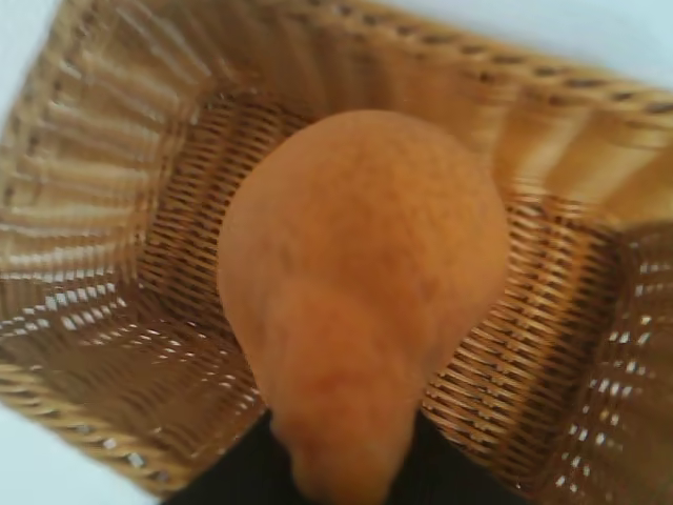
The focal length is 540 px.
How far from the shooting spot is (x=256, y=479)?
6.9cm

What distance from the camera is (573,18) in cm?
17.7

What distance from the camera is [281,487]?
6.7 cm
